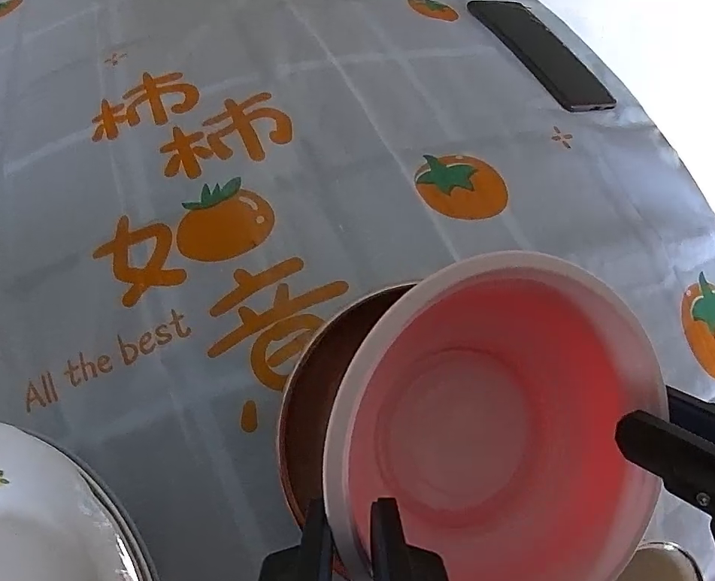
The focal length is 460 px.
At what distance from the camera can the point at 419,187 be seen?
285 millimetres

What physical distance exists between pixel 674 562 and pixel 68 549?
0.306 metres

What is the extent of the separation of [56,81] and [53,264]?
0.635 feet

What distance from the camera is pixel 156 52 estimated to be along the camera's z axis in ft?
1.053

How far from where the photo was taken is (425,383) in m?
0.162

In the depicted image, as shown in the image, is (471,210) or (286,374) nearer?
(286,374)

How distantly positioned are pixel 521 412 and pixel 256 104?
25.8 cm

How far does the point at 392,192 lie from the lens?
28.0 centimetres

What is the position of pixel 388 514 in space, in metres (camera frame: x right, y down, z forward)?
(0.008, 0.053, 0.102)

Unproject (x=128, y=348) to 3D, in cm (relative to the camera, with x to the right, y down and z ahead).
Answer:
(-12.0, 2.6, 22.0)

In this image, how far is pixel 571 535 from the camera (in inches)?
5.23

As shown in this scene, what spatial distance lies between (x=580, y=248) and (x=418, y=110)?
0.147 m

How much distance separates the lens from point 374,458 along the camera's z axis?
15.1 centimetres

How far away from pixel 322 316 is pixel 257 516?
0.106 m

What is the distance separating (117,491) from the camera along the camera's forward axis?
18.8 centimetres

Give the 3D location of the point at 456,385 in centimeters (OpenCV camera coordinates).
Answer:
(3.6, 3.4, 16.2)

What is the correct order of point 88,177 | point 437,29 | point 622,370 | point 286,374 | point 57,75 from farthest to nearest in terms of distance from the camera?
1. point 437,29
2. point 57,75
3. point 88,177
4. point 286,374
5. point 622,370

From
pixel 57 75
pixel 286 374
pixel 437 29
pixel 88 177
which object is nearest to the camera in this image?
pixel 286 374

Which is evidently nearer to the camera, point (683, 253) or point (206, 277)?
point (206, 277)

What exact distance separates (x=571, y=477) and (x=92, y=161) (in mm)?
324

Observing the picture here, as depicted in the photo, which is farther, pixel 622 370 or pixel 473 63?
pixel 473 63

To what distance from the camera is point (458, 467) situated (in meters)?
0.157

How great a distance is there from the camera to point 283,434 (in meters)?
0.157
